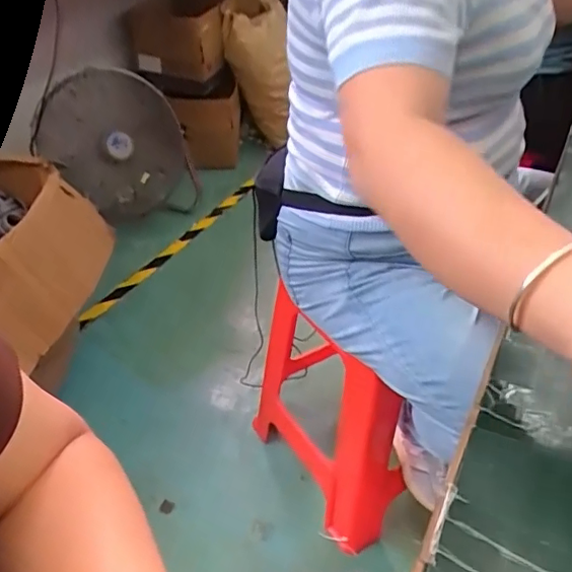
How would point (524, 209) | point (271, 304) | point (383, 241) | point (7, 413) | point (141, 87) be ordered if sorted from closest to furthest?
point (7, 413)
point (524, 209)
point (383, 241)
point (271, 304)
point (141, 87)

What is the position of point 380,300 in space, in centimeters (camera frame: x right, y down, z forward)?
(11.8, 1.8, 70.3)

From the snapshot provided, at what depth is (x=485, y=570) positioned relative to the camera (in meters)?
0.276

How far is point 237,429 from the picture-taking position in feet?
4.175

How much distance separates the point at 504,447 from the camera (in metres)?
0.338

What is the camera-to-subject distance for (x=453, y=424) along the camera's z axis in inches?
25.46

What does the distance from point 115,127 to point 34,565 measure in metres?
1.516

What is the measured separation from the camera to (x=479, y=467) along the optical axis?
32.4 centimetres

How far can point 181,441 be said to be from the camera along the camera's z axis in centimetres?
131.5

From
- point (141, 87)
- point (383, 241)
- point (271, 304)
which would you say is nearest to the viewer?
point (383, 241)

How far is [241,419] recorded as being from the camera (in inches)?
50.15

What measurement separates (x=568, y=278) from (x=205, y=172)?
1.623 meters

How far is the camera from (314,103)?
64.6 cm

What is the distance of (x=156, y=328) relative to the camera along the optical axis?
1647 mm

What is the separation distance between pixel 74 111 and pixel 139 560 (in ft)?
5.043

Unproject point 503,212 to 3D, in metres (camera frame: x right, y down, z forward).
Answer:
(0.136, -0.046, 0.355)

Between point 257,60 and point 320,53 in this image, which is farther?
point 257,60

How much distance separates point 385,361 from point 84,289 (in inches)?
31.31

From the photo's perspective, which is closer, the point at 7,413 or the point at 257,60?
the point at 7,413

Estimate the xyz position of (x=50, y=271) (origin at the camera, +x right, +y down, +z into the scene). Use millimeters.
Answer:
(-515, -32, 1236)

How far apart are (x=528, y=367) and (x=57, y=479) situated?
0.299m

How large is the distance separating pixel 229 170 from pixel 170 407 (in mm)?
867

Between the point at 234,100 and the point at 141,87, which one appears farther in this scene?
the point at 234,100
